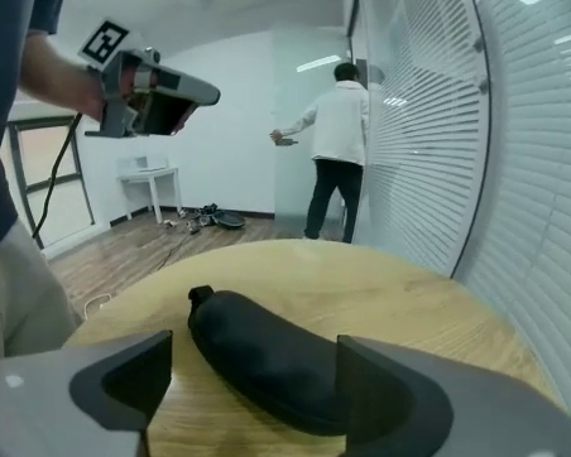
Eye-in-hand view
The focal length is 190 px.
Estimate the distance between the camera and the surface at (177, 176). Give it in centimeters. Write numbers in words.
Answer:
two hundred seventy-nine centimetres
Need to know the nearer one: the surface at (174, 304) or the surface at (217, 176).
Answer:
the surface at (174, 304)
Need the closer of the surface at (294, 275) and the surface at (167, 216) to the camera.
Answer:
the surface at (294, 275)
What is the depth value of the surface at (176, 222) (centimeters)? Write numbers in words.
Answer:
two hundred fifty-six centimetres
Report the depth value at the surface at (263, 294). Give it in centimeters. Write numbers in words.
Answer:
twenty-four centimetres
Any idea how far the surface at (176, 222) is from the surface at (177, 176) (centimeters)? Write numbers in words.
Answer:
eighty-four centimetres
Distance from the surface at (263, 294) to the surface at (167, 216) (centimeters)? Write numbers in words.
Answer:
three hundred twenty centimetres
